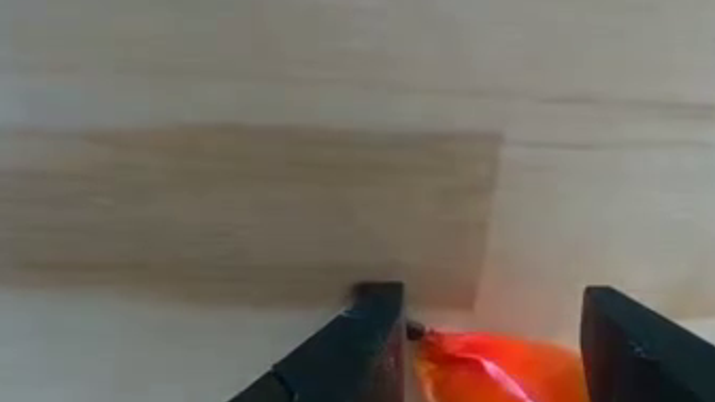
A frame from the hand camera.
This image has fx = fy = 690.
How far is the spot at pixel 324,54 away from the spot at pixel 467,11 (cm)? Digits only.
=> 2.1
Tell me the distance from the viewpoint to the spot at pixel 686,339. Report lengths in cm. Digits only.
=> 8.0
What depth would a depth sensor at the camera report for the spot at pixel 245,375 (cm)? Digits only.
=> 10.8
